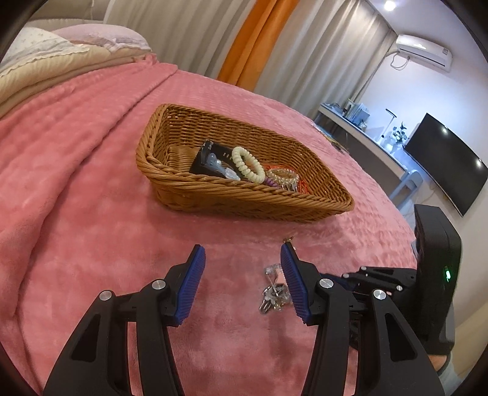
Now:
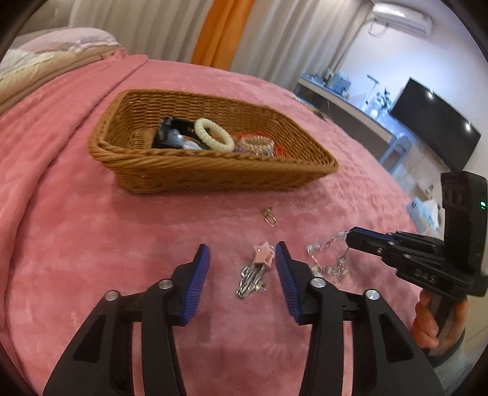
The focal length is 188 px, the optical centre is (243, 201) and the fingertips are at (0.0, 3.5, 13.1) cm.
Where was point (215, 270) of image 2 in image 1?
[241, 288]
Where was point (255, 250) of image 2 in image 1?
[276, 272]
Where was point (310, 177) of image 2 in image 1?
[328, 213]
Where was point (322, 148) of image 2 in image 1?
[341, 186]
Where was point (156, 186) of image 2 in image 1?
[192, 206]
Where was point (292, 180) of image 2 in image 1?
[312, 214]
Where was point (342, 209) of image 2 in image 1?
[352, 243]
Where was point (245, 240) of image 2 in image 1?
[268, 265]
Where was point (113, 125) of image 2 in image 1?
[157, 140]
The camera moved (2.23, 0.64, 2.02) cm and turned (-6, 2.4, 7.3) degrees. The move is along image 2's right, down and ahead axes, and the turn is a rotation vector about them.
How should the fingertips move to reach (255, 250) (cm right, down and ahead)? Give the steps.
In image 1: (276, 272)
Lens distortion: too large to triangulate
Depth ≈ 16.2 cm
Right of the camera = (x − centre x) × depth ÷ focal length = (255 − 243) × 16.2 ÷ 188 = 1.0 cm
Down from the camera = (y − centre y) × depth ÷ focal length = (250 − 201) × 16.2 ÷ 188 = 4.2 cm
Offset = (right, down, depth) − fingertips = (1.0, 4.2, 16.2) − (0.0, 3.5, 13.1) = (1.0, 0.7, 3.1) cm
Between the fingers? no
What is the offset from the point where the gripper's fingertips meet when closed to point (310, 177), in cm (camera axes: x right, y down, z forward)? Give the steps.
In image 1: (328, 213)
Lens distortion: small
With the camera's turn undone = (328, 213) rotated by (6, -2.4, -7.3) degrees = (318, 183)
Disparity in x = 318 − 310 = 8 px, too small to triangulate
Depth ≈ 22.0 cm
Right of the camera ≈ 8.2 cm
Down from the camera ≈ -3.0 cm
Offset = (right, down, depth) − fingertips = (8.2, -3.0, 22.0) − (0.0, 3.5, 13.1) = (8.2, -6.5, 8.9) cm
Between the fingers? no
